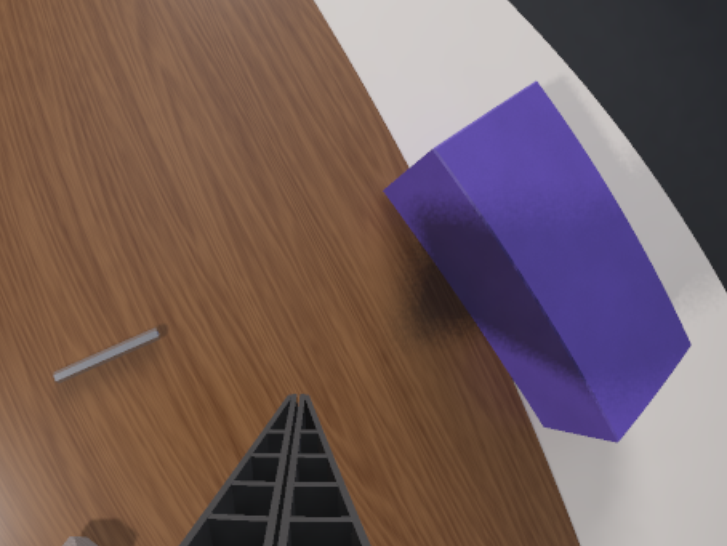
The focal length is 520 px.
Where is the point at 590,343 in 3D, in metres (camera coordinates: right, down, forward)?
(0.090, 0.027, 0.191)

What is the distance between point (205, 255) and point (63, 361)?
75 mm

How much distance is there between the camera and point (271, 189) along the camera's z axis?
0.721ft

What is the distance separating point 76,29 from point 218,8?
7.0 cm

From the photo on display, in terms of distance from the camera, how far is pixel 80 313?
0.623 feet

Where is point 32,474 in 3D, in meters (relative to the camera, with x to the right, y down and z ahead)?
(-0.137, 0.084, 0.174)

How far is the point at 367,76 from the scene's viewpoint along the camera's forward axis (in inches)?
9.50

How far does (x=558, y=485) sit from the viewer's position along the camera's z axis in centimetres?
24.4

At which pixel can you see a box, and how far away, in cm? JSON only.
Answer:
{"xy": [546, 266], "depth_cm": 18.9}

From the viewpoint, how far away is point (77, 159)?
0.197 meters

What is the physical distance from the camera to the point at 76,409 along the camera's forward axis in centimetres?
18.4

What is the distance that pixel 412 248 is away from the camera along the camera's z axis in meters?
0.235

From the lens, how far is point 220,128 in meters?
0.217
